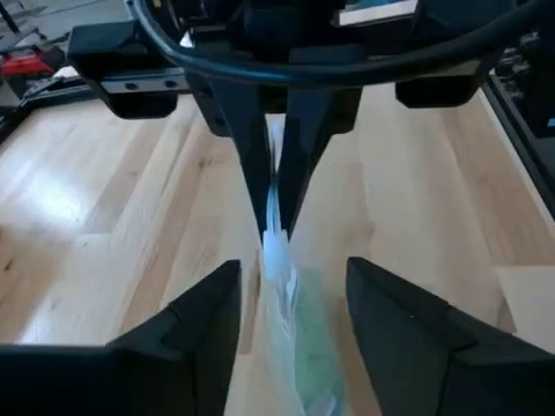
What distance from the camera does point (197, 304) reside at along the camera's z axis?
0.07 m

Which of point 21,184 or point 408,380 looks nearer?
point 408,380

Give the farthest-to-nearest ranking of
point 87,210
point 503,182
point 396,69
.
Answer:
point 87,210
point 503,182
point 396,69

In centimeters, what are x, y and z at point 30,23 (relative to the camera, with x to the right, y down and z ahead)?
(-232.6, -174.0, 337.2)

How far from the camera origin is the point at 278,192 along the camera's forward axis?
0.15 metres

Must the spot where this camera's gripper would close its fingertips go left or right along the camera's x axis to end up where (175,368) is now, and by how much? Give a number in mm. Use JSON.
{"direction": "left", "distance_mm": 17}

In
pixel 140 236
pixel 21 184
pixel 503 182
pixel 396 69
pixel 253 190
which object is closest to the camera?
pixel 396 69

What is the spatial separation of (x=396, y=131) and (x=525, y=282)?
8.33 inches

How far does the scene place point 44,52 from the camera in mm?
2458

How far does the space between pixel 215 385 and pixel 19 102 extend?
31.44 inches

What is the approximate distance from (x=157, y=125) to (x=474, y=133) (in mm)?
412

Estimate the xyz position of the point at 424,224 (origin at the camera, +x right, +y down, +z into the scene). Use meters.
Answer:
(0.126, 0.014, 0.330)

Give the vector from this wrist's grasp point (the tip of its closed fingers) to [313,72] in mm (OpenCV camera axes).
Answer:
(7, -61, 4)

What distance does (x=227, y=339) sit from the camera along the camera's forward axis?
81 millimetres

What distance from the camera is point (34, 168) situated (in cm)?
53.2

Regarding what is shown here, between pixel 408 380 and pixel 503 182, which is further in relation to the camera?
pixel 503 182

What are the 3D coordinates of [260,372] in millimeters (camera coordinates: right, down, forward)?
(-12, 118, 266)

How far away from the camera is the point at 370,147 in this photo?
0.42 m

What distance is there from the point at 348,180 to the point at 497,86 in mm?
223

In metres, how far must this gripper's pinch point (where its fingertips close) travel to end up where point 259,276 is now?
0.22

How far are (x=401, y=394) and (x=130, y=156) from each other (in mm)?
494

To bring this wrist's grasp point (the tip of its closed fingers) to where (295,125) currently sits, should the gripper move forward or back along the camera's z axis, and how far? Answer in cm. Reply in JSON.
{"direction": "forward", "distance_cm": 4.2}

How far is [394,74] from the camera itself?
0.367ft

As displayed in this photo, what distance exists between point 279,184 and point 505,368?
11.4 cm

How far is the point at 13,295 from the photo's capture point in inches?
14.17

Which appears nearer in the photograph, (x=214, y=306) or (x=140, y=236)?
(x=214, y=306)

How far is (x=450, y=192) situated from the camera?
0.35m
